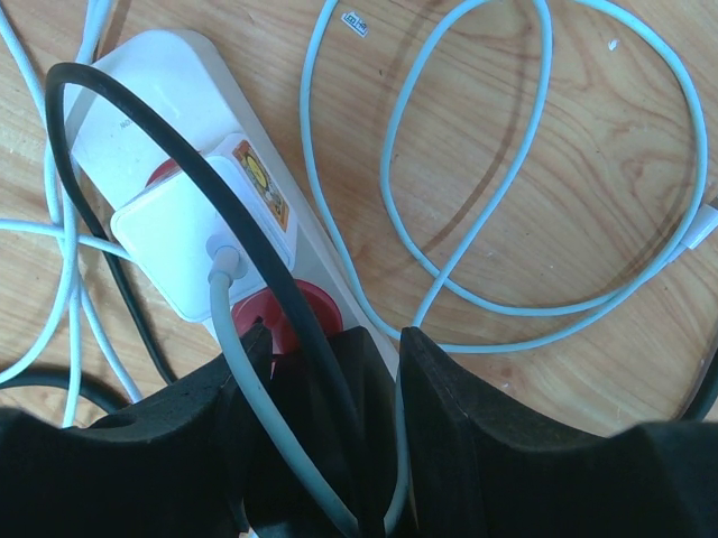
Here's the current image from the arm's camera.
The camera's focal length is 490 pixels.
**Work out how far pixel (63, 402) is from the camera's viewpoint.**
19.8 centimetres

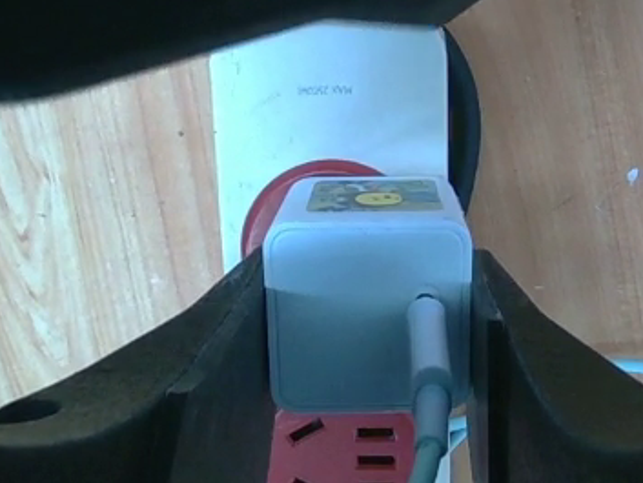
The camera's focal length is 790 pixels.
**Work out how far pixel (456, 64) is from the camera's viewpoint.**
18.1 centimetres

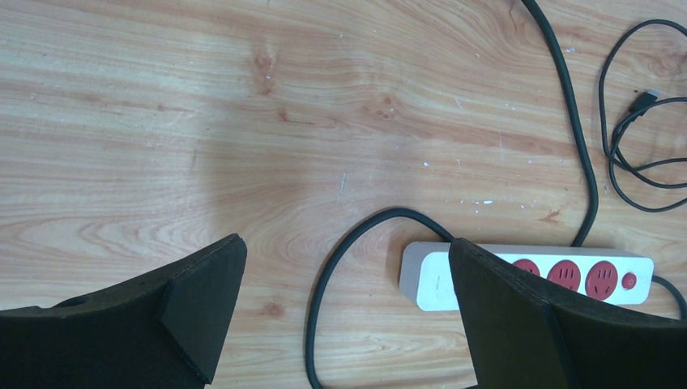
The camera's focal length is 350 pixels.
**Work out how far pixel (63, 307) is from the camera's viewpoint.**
6.9 centimetres

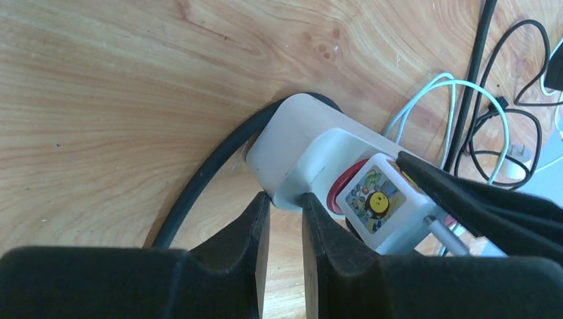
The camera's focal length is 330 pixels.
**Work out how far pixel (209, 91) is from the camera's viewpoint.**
13.0 centimetres

